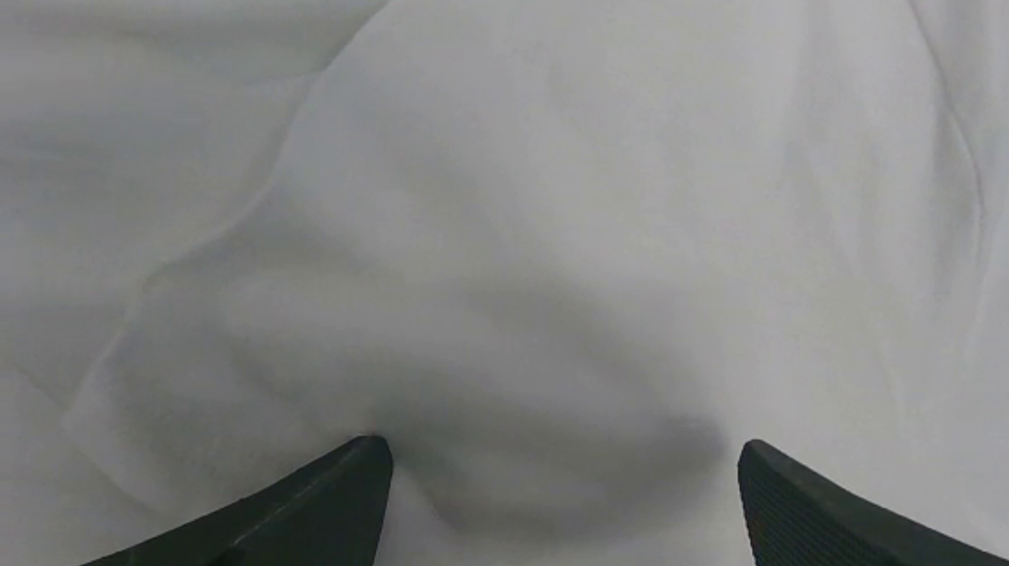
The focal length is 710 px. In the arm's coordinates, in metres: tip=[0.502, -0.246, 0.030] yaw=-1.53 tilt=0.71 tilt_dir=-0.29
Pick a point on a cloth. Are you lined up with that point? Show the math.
Cloth: pixel (572, 214)
Spot straight below the gripper: (544, 439)
Gap right in the picture: about 0.006 m
Gap up in the picture: about 0.050 m
Picture right, in the arm's axes = (cos(yaw), sin(yaw)) = (cos(-1.53), sin(-1.53)) = (0.041, -0.999)
Picture up, in the arm's axes = (-sin(yaw), cos(yaw)) = (0.999, 0.041)
Move = gap right * picture right + gap up * picture up = 0.006 * (0.041, -0.999) + 0.050 * (0.999, 0.041) = (0.050, -0.004) m
Goal = tip + move = (0.502, -0.246) + (0.050, -0.004) = (0.552, -0.250) m
Distance to move = sqrt(0.050^2 + (-0.004)^2) = 0.050 m
Lined up (within 0.02 m)? 0.050 >= 0.02, so no
